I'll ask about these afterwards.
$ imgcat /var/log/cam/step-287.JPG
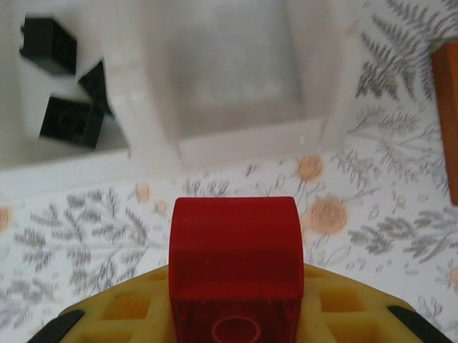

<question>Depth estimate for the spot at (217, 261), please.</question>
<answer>63 mm</answer>
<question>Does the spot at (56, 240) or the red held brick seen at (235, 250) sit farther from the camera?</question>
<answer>the spot at (56, 240)</answer>
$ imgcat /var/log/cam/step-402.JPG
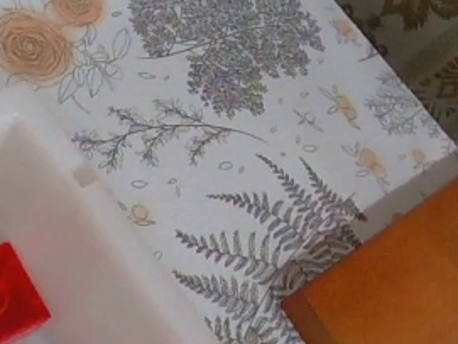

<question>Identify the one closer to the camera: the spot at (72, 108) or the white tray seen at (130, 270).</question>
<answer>the white tray seen at (130, 270)</answer>
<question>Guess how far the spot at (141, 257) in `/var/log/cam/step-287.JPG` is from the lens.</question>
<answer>211 mm</answer>
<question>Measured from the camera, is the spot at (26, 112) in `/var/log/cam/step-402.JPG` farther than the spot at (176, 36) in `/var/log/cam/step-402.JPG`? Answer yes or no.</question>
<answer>no</answer>
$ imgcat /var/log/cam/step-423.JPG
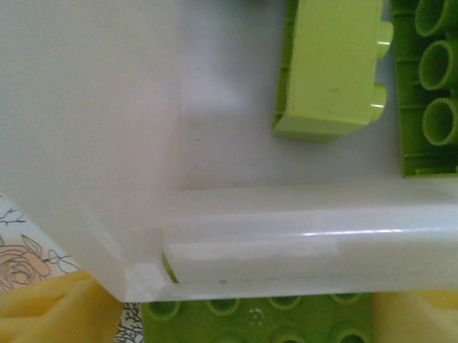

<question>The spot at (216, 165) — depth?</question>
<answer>95 mm</answer>
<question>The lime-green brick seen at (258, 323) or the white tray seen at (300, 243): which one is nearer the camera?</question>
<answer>the white tray</answer>
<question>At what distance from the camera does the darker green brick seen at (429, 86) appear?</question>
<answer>79 mm</answer>
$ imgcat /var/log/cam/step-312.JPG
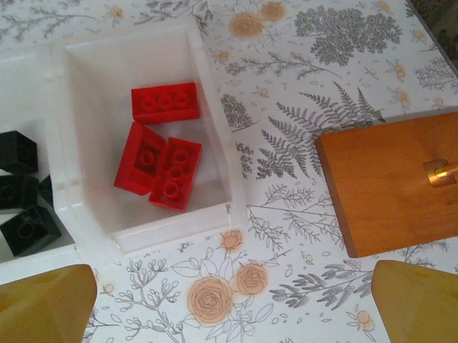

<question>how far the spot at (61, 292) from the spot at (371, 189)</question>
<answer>258 mm</answer>
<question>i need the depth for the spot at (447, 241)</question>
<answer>267 mm</answer>
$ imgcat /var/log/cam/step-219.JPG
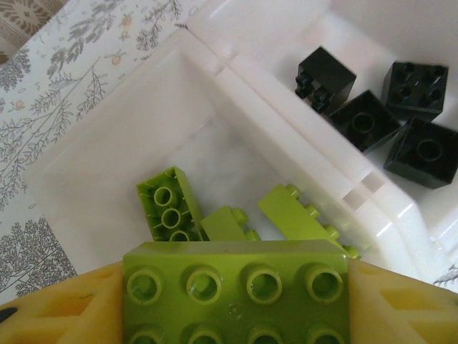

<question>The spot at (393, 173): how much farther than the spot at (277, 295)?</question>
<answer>103 mm</answer>
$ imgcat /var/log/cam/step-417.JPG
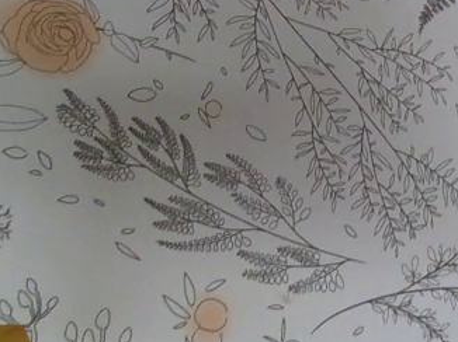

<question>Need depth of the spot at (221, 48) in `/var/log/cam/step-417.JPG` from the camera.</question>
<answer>191 mm</answer>
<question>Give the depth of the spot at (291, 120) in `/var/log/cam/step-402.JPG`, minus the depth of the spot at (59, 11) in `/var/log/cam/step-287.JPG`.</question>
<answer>151 mm</answer>
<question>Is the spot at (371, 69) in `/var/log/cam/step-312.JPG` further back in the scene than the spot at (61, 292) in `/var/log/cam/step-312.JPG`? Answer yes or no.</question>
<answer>yes</answer>
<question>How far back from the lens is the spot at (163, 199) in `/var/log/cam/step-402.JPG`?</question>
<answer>303 mm</answer>
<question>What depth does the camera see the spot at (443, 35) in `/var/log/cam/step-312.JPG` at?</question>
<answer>390 mm</answer>
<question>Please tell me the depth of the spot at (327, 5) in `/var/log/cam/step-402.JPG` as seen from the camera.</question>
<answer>445 mm</answer>
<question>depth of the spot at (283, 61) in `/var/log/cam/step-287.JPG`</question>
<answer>218 mm</answer>
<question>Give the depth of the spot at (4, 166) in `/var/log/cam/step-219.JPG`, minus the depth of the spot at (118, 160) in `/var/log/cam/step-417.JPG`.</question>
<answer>75 mm</answer>
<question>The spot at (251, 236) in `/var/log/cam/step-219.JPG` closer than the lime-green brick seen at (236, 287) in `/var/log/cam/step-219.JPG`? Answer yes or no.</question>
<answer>no</answer>
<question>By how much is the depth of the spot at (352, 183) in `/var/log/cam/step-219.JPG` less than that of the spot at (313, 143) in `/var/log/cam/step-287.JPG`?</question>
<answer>66 mm</answer>
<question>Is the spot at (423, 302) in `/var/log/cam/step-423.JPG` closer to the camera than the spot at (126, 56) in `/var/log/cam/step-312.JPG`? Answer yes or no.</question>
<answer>yes</answer>
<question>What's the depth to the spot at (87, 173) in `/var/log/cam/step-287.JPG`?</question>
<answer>177 mm</answer>
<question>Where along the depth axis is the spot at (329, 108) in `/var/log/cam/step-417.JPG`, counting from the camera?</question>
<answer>194 mm</answer>
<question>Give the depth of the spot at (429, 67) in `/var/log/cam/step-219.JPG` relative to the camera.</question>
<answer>171 mm</answer>
